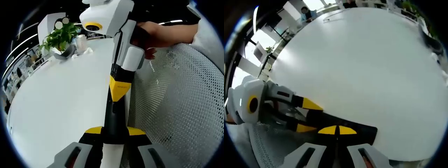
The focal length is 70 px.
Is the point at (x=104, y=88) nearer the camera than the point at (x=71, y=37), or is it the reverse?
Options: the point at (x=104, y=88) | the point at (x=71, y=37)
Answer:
the point at (x=104, y=88)
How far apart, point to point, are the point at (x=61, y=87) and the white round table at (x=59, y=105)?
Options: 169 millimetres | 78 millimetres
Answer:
78 millimetres
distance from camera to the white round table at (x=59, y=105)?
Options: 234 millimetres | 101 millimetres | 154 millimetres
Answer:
154 millimetres
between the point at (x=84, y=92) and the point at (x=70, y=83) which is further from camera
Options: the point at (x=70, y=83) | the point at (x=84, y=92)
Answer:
the point at (x=70, y=83)
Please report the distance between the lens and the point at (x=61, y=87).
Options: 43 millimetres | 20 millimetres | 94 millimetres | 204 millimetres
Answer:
204 millimetres
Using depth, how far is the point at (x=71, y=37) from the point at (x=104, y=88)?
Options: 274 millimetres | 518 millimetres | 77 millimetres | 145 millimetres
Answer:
518 millimetres
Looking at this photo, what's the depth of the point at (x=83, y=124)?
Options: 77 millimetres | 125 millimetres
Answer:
125 millimetres
